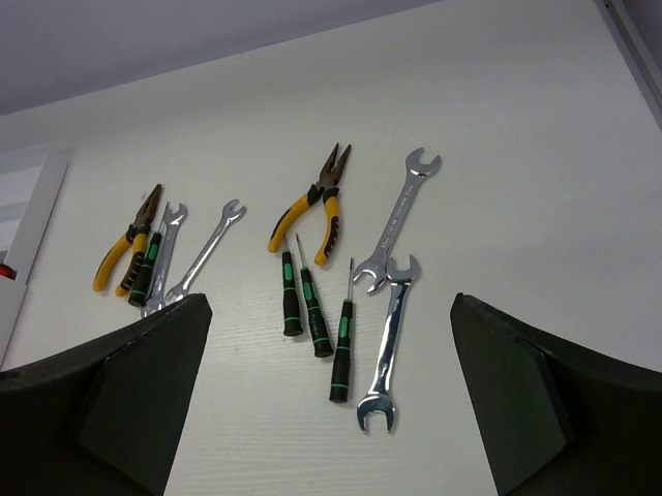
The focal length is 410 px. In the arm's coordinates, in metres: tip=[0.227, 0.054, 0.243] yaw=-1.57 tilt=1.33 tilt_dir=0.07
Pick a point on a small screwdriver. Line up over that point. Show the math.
Small screwdriver: pixel (338, 393)
Spot straight below the gripper: (402, 390)
Gap right in the image ≈ -0.055 m
Gap up in the image ≈ -0.002 m
Image right, in the arm's axes = (cos(yaw), sin(yaw)) = (cos(-1.57), sin(-1.57)) = (0.001, -1.000)
Image up, in the arm's axes = (-sin(yaw), cos(yaw)) = (1.000, 0.001)
Move = gap right · image right + gap up · image up = -0.055 · (0.001, -1.000) + (-0.002) · (1.000, 0.001) = (-0.002, 0.055) m
Goal = tip + move = (0.227, 0.054) + (-0.002, 0.055) = (0.225, 0.109) m
Distance to move = √((-0.002)² + 0.055²) = 0.055 m
Lined up before the move (within 0.02 m)? 0.055 ≥ 0.02, so no
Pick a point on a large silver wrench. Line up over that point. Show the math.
Large silver wrench: pixel (419, 171)
Spot straight below the gripper: (402, 390)
Gap right in the image ≈ 0.036 m
Gap up in the image ≈ 0.232 m
Image right, in the arm's axes = (cos(yaw), sin(yaw)) = (cos(-1.57), sin(-1.57)) = (0.001, -1.000)
Image up, in the arm's axes = (-sin(yaw), cos(yaw)) = (1.000, 0.001)
Move = gap right · image right + gap up · image up = 0.036 · (0.001, -1.000) + 0.232 · (1.000, 0.001) = (0.232, -0.036) m
Goal = tip + move = (0.227, 0.054) + (0.232, -0.036) = (0.459, 0.018) m
Distance to move = √(0.232² + (-0.036)²) = 0.235 m
Lined up before the move (within 0.02 m)? 0.235 ≥ 0.02, so no
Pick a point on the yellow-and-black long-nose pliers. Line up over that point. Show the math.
Yellow-and-black long-nose pliers: pixel (325, 188)
Spot straight below the gripper: (402, 390)
Gap right in the image ≈ -0.071 m
Gap up in the image ≈ 0.222 m
Image right, in the arm's axes = (cos(yaw), sin(yaw)) = (cos(-1.57), sin(-1.57)) = (0.001, -1.000)
Image up, in the arm's axes = (-sin(yaw), cos(yaw)) = (1.000, 0.001)
Move = gap right · image right + gap up · image up = -0.071 · (0.001, -1.000) + 0.222 · (1.000, 0.001) = (0.222, 0.071) m
Goal = tip + move = (0.227, 0.054) + (0.222, 0.071) = (0.449, 0.125) m
Distance to move = √(0.222² + 0.071²) = 0.233 m
Lined up before the move (within 0.02 m)? 0.233 ≥ 0.02, so no
